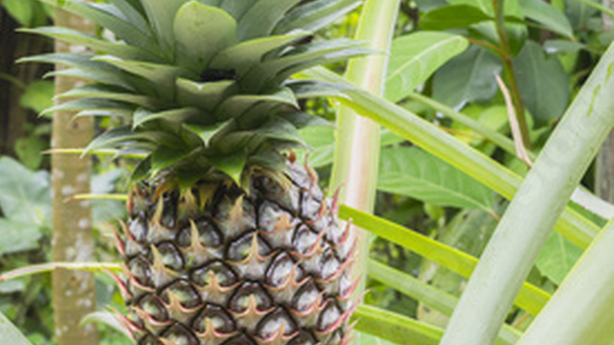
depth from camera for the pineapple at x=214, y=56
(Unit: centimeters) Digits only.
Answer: 58.3
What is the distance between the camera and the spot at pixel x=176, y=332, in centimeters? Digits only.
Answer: 58.1
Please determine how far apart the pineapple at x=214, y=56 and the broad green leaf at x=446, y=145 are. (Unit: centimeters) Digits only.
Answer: 13.2
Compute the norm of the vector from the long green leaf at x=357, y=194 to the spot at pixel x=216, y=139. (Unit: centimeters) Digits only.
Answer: 12.6
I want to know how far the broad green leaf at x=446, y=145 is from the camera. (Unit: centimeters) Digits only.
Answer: 64.0
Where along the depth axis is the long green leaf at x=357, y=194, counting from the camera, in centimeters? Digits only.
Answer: 68.1
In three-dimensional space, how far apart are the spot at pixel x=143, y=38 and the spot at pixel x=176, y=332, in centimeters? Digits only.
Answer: 13.4
